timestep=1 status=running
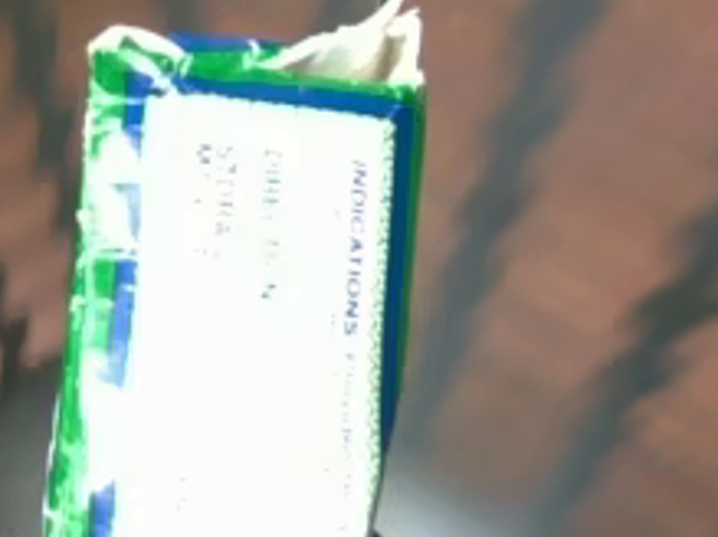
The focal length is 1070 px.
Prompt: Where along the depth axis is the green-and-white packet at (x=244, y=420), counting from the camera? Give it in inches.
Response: About 3.0 in.

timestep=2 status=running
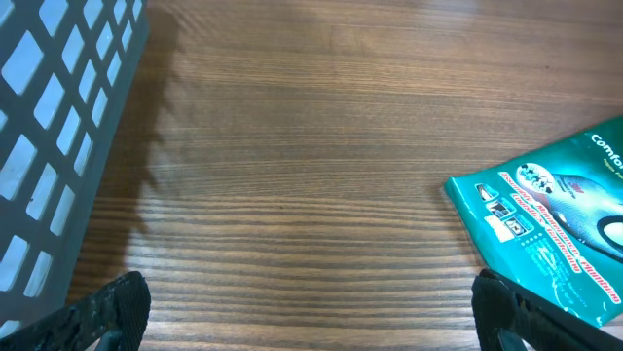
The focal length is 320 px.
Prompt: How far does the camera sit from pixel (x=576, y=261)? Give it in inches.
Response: About 9.0 in.

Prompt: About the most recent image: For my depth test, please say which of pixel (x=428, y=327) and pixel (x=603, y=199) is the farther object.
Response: Pixel (x=603, y=199).

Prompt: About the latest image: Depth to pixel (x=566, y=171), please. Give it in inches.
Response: About 11.0 in.

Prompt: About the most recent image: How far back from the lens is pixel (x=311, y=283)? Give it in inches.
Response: About 8.5 in.

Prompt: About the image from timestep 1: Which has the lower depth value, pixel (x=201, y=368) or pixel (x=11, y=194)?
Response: Pixel (x=201, y=368).

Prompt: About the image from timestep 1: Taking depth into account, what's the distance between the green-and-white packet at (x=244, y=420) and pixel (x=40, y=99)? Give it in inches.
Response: About 6.5 in.

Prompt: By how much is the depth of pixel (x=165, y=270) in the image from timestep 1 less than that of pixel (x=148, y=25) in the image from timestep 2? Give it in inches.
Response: 8.9 in.

